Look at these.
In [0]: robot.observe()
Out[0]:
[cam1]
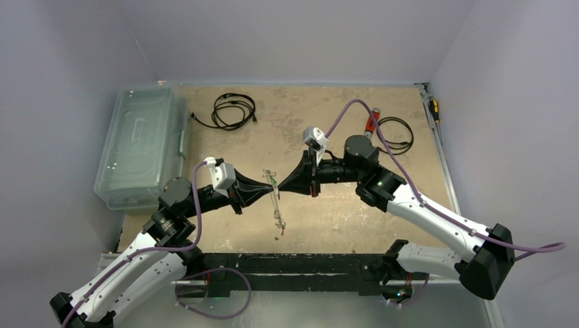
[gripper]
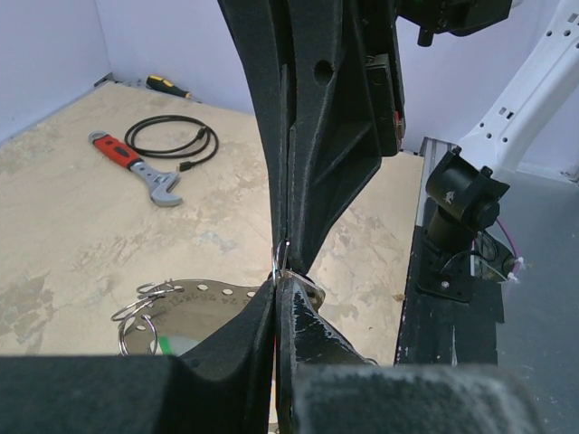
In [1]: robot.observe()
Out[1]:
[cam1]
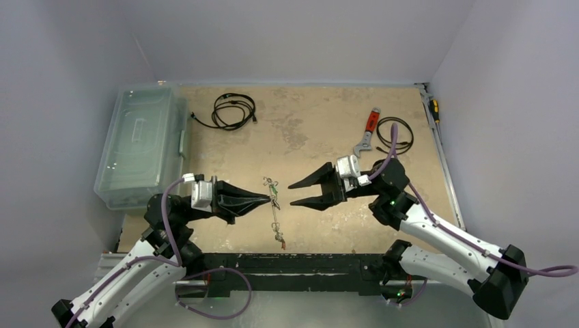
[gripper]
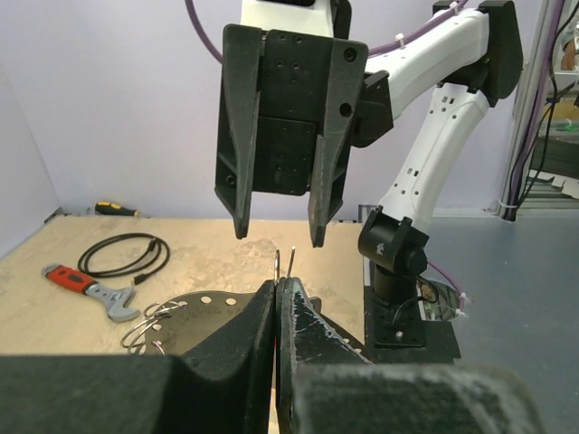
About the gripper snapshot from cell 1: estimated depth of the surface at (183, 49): 73.9 cm.
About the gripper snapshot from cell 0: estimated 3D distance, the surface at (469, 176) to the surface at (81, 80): 81.3 cm.
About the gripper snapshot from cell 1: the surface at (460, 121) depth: 47.3 cm.
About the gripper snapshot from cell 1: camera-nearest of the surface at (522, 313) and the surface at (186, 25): The surface at (522, 313).
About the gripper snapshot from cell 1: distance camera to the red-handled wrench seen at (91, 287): 66.4 cm.
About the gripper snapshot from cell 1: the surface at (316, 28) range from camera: 23.4 cm.
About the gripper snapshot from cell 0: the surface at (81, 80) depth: 85.5 cm.
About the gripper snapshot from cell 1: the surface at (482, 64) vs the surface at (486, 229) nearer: The surface at (482, 64).
